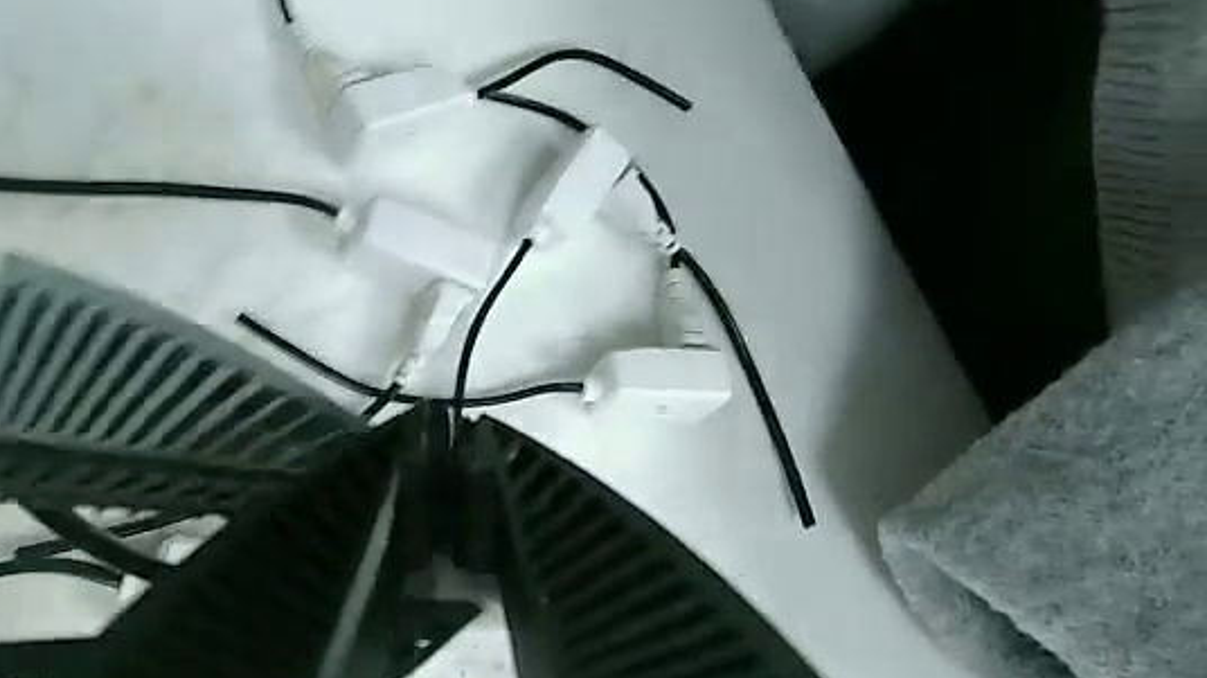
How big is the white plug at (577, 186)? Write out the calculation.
Physical span ≈ 4.6 cm
Edge pixels: (532, 237), (616, 143)
Span in pixels = √((616 − 532)² + (237 − 143)²) = 126 px
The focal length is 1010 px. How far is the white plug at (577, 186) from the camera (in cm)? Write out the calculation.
Distance from the camera = focal length × physical span ÷ span in pixels = 1010 × 4.6 ÷ 126 = 36.9 cm
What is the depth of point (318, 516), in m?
0.108
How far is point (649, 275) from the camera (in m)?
0.392
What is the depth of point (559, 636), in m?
0.091
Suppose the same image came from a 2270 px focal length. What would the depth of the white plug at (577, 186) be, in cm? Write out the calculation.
Distance from the camera = focal length × physical span ÷ span in pixels = 2270 × 4.6 ÷ 126 = 82.9 cm
